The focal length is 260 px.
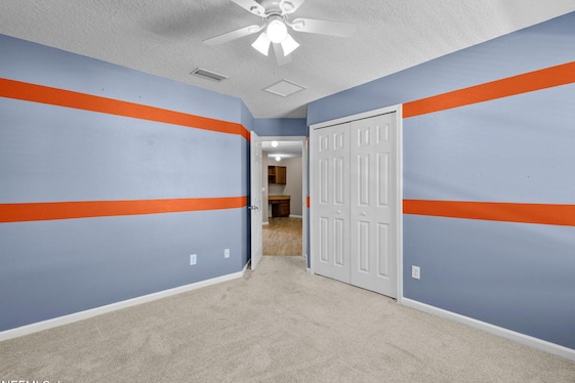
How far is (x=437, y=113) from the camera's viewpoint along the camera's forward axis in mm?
2585

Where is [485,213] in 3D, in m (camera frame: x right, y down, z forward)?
(1.77, 0.19, 2.31)

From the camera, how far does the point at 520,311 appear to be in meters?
2.14

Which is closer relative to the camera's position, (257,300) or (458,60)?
(458,60)

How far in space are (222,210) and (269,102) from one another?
5.83ft

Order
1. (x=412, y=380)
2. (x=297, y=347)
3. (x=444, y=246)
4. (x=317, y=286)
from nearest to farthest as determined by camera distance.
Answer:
1. (x=412, y=380)
2. (x=297, y=347)
3. (x=444, y=246)
4. (x=317, y=286)

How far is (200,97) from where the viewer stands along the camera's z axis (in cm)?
335

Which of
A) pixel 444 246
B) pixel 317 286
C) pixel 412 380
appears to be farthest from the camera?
pixel 317 286

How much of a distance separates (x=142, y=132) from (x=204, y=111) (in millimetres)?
821

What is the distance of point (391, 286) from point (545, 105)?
2.19 m

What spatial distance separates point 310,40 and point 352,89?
127 cm

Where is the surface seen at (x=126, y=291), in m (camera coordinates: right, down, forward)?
(-1.74, 1.07, 2.81)

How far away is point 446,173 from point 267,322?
227 cm

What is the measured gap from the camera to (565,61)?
191 cm

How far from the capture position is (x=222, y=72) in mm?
2886

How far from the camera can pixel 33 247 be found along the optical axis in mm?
2297

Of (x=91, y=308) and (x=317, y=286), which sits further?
(x=317, y=286)

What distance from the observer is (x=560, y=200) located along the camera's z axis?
1.95 metres

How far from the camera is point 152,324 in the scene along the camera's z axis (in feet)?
8.02

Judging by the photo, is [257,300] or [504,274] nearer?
[504,274]

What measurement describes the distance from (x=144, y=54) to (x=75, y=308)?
2.55 m

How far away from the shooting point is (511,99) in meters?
2.14

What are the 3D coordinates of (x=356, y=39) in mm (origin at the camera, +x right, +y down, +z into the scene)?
(603, -1338, 2231)
